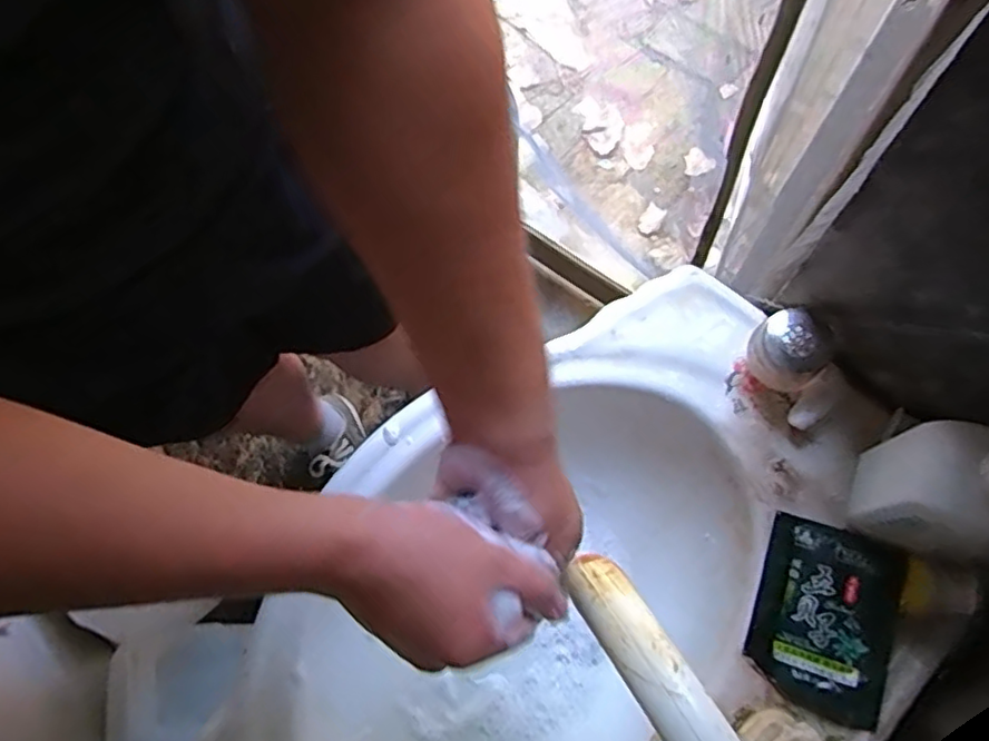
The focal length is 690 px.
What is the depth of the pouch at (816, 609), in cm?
48.6
